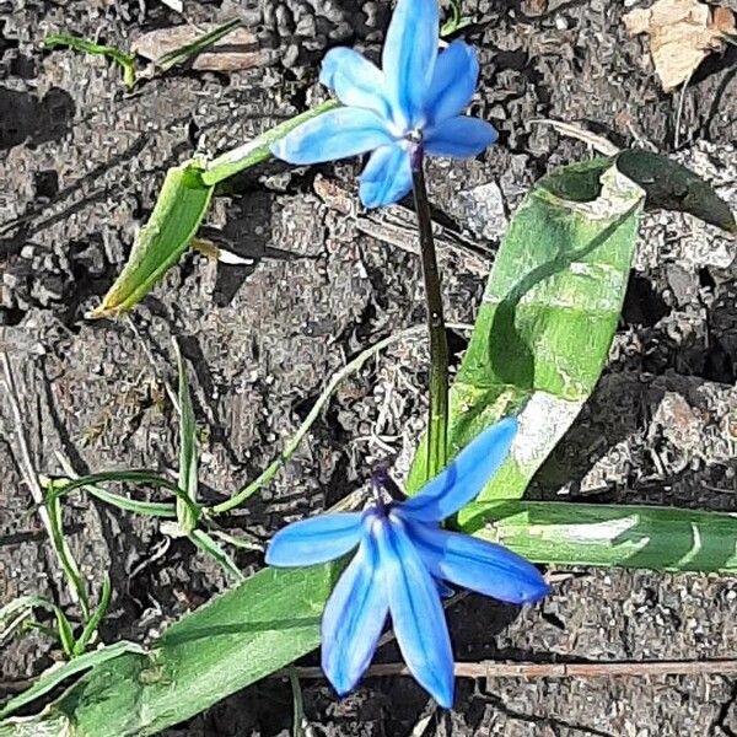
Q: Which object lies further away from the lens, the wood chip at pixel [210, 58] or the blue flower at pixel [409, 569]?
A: The wood chip is more distant.
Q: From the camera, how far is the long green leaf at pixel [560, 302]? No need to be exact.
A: It's about 27 cm away.
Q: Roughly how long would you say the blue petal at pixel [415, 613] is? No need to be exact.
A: 2 cm.
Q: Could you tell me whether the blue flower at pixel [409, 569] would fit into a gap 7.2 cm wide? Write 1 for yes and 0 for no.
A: 1
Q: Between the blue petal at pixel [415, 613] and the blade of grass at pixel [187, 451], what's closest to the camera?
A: That would be the blue petal.
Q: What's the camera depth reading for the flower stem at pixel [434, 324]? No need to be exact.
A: 24 cm, roughly.
